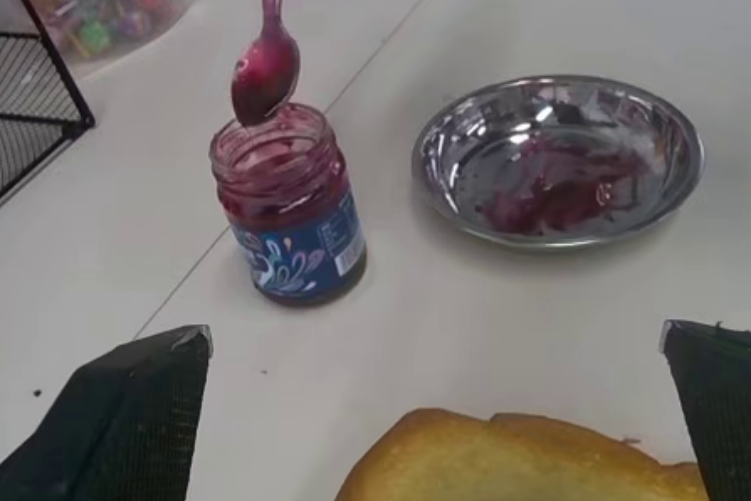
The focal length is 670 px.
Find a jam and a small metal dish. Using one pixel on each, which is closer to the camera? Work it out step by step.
Jam: at (286, 195), depth ≈ 27.3 cm
Small metal dish: at (536, 162), depth ≈ 35.8 cm
Compare the depths: 27.3 < 35.8
Closer: jam
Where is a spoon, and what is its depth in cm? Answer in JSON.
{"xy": [267, 69], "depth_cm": 25.9}
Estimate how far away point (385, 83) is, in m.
0.45
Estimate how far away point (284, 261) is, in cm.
29.6
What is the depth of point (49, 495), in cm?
6.0
